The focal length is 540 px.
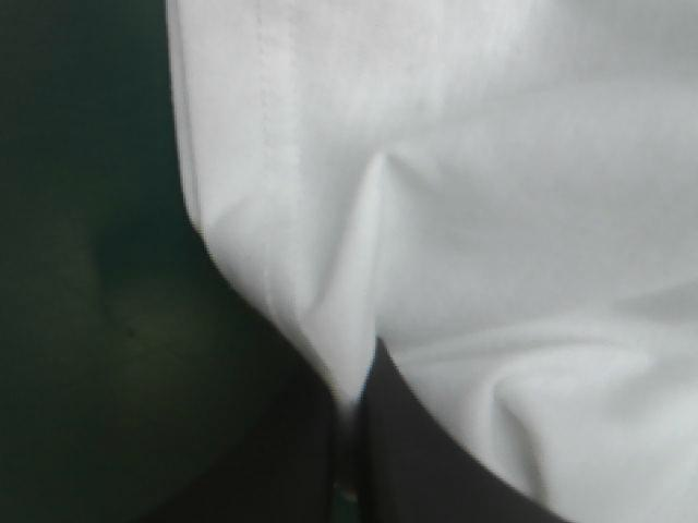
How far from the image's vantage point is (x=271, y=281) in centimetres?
10.9

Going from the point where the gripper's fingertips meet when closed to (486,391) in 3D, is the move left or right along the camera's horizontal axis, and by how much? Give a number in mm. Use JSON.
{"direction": "right", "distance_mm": 30}

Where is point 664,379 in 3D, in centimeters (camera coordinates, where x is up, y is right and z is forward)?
(-3.3, 7.3, 12.5)

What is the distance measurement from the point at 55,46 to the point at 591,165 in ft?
0.35

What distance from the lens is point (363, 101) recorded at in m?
0.11

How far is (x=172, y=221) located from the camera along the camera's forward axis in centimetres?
10.9

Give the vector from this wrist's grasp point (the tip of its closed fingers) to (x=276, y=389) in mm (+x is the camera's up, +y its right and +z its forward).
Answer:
(-3, -17, 1)

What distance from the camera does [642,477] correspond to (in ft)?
0.41

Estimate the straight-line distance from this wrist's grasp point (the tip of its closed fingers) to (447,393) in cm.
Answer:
2.2

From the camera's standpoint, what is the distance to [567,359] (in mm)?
123

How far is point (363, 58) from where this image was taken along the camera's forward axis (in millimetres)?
105

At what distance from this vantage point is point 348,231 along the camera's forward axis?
0.364 ft

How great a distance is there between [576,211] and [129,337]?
0.10 m

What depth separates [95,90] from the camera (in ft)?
0.33

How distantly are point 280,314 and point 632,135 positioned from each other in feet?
0.26

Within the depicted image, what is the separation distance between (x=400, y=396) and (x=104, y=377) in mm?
67

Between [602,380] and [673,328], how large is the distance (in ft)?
0.07

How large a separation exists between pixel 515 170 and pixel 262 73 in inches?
2.12

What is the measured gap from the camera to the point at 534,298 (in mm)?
118

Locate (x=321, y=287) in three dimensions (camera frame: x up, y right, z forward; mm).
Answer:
(-11, -5, 111)

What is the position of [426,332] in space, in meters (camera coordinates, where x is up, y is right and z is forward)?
(-0.022, 0.018, 0.119)
